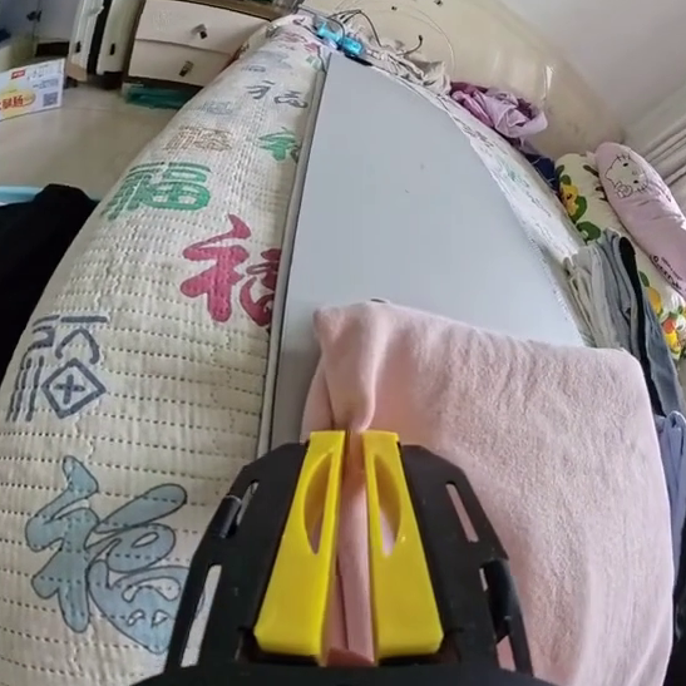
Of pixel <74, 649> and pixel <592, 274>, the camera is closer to pixel <74, 649>.
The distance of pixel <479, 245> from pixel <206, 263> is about 41.1 centimeters.
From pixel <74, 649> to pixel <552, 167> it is 234.5 centimeters.
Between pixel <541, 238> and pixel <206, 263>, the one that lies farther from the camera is pixel <541, 238>.
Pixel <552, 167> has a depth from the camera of 167.9 centimeters.
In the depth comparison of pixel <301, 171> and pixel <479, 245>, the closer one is pixel <301, 171>.
